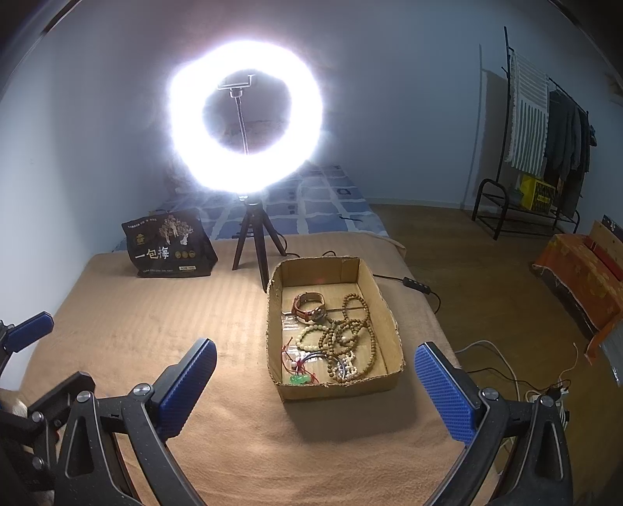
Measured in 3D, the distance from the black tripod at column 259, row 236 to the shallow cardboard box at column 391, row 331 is 306 millimetres.
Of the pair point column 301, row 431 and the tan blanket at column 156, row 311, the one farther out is the tan blanket at column 156, row 311.
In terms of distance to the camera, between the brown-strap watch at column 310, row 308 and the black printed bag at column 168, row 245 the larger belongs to the black printed bag.
